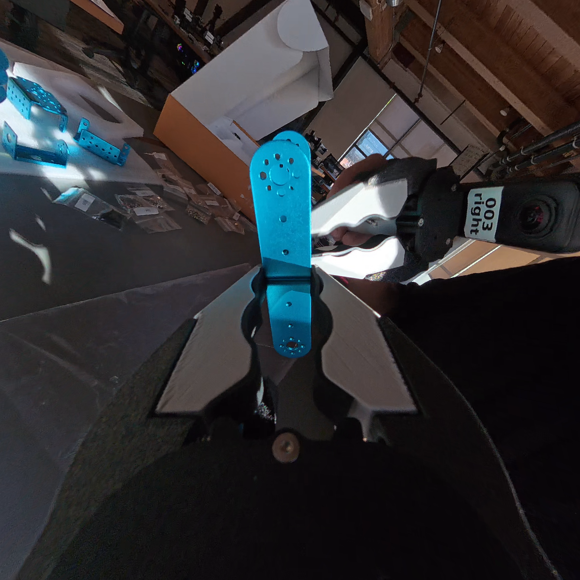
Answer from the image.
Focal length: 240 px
Okay, the point at column 572, row 50 versus the point at column 414, row 59: which one's closer to the camera? Tell me briefly. Answer: The point at column 572, row 50.
If I'm looking through this camera, how far away is the point at column 213, row 220? Answer in a sentence. Answer: It's roughly 0.45 m from the lens.
Is the point at column 455, row 170 more in the foreground than the point at column 38, row 90? Answer: no
Estimate how far from the lens the point at column 200, row 272 is. Tell me briefly. Answer: Somewhere near 0.33 m.
distance from camera to the point at column 572, row 14? Tell me briefly. Answer: Approximately 2.27 m.
